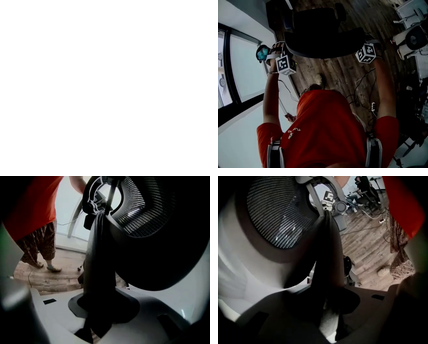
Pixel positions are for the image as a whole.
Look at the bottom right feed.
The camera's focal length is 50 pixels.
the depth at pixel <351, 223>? Roughly 124.1cm
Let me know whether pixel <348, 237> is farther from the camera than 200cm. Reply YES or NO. NO
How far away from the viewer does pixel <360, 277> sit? Roughly 75.3cm
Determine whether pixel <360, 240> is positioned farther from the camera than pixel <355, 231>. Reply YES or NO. NO
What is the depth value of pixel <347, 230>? Roughly 128.4cm
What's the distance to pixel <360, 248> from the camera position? Roughly 85.7cm
